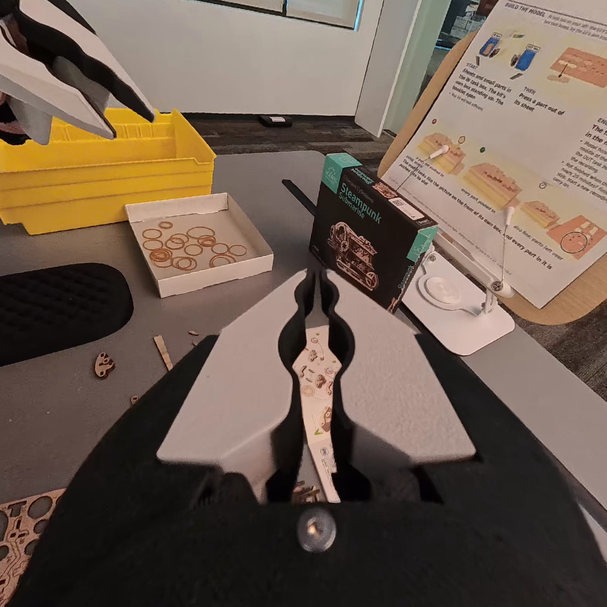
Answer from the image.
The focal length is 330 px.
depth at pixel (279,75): 2859 millimeters
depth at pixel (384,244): 414 millimeters
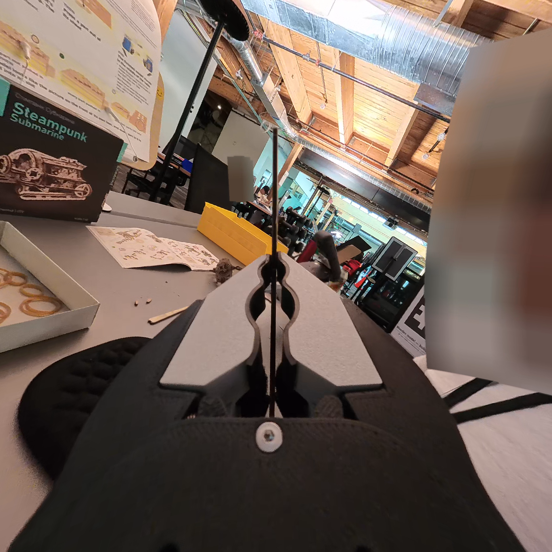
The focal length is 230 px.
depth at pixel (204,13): 2941 millimeters
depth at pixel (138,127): 520 millimeters
